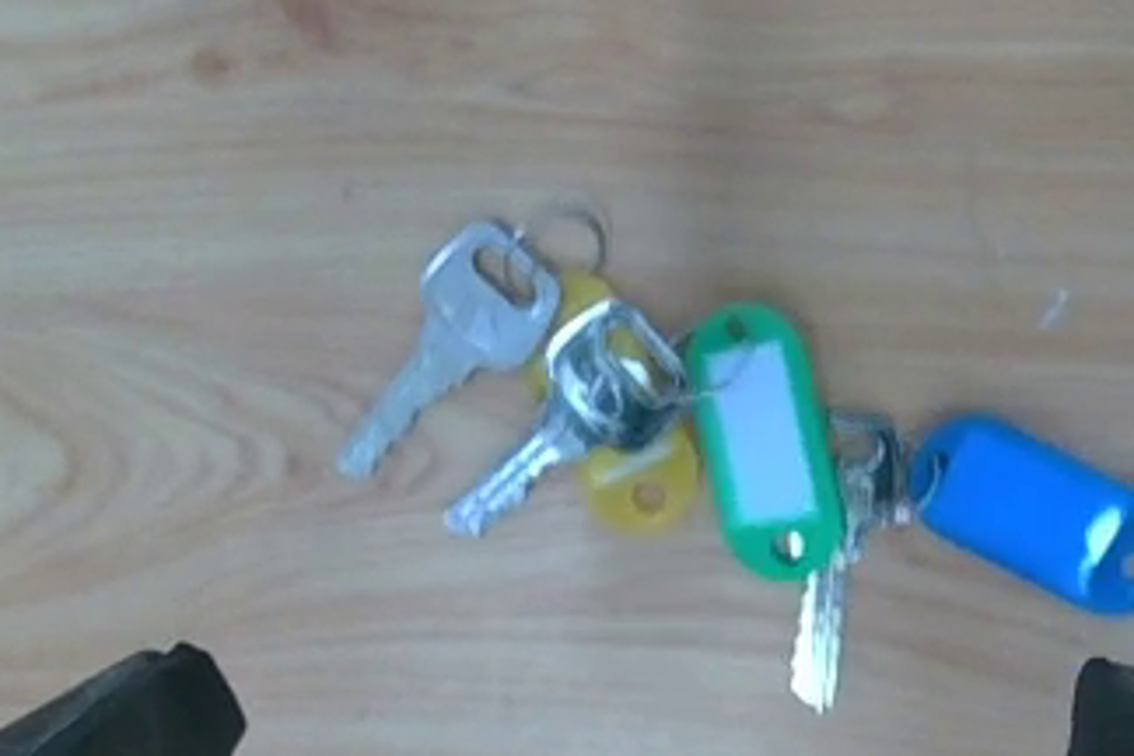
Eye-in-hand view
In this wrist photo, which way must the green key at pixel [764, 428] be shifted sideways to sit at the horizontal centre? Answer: left
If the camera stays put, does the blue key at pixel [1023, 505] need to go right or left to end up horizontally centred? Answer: left
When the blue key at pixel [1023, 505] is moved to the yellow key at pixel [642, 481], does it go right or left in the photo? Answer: left
